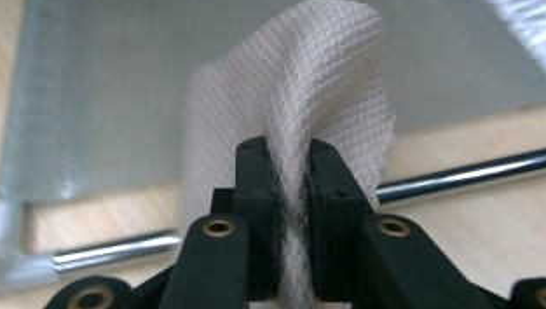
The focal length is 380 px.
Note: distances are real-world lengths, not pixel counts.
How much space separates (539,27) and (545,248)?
0.407 ft

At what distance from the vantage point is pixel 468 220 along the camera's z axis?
0.152 meters

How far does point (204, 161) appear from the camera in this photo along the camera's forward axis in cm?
15.4

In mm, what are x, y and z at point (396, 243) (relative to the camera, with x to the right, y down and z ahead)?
(21, 15, 65)

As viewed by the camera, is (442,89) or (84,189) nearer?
(84,189)

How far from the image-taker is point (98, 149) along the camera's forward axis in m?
0.163

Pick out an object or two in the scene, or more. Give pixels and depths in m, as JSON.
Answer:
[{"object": "bottom shelf", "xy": [229, 20], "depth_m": 0.204}, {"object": "chrome frame bar", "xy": [491, 170], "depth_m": 0.162}, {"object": "white textured cloth", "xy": [316, 72], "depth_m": 0.098}]

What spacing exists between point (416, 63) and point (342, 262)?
145 millimetres

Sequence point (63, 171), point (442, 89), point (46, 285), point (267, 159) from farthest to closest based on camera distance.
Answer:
point (442, 89)
point (63, 171)
point (46, 285)
point (267, 159)

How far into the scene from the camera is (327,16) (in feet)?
0.340

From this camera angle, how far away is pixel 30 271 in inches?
5.35

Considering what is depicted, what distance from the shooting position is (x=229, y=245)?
0.213 ft

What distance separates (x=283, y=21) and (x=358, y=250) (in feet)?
0.239

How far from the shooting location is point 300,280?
0.081 m

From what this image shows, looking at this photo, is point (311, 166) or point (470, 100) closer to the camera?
point (311, 166)

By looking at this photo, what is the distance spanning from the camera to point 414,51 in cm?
19.5

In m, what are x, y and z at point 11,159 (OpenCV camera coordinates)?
(-0.115, 0.002, 0.159)

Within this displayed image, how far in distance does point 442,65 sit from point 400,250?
15.4 cm
